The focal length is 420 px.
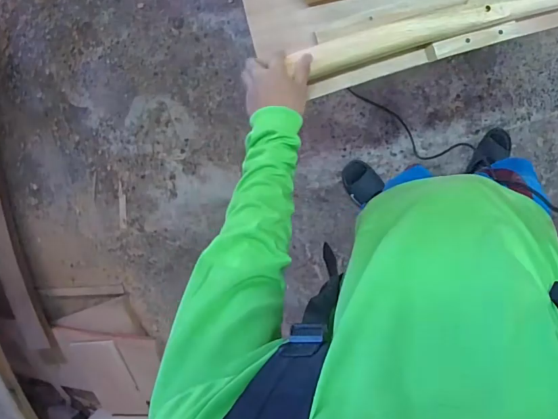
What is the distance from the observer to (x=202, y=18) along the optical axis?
1463mm

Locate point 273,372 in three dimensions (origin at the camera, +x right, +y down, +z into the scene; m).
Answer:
(-0.010, 0.116, 0.284)

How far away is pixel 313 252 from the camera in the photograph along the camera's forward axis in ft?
4.925

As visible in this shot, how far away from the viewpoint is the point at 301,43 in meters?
0.634

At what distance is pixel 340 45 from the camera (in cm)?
58.8

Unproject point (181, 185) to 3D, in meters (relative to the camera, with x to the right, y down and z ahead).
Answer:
(-0.374, -0.080, 1.567)

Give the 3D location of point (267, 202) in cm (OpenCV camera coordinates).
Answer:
(-1.4, -0.8, 50.8)

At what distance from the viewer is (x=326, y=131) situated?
1.410m

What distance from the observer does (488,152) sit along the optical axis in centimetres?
132.1

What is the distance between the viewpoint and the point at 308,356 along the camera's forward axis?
11.95 inches

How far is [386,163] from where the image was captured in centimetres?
138.7

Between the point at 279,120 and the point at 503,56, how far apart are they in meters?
1.120

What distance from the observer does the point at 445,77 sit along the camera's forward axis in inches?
51.59
